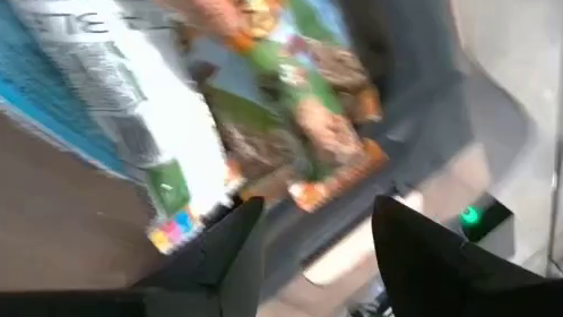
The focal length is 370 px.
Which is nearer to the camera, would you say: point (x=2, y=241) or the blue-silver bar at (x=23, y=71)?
the blue-silver bar at (x=23, y=71)
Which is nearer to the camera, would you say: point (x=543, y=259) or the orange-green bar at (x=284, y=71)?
the orange-green bar at (x=284, y=71)
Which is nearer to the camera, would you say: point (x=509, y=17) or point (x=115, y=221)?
point (x=115, y=221)
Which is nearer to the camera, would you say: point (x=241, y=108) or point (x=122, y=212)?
point (x=241, y=108)
